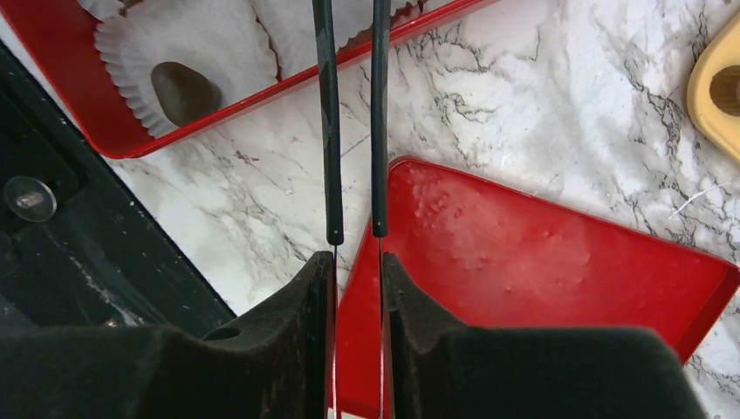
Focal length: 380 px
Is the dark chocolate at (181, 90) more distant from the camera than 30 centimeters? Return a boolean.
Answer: false
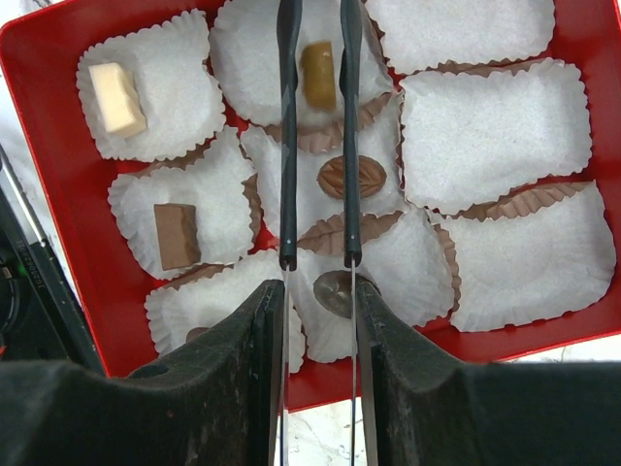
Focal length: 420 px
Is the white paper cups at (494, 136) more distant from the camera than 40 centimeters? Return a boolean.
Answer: false
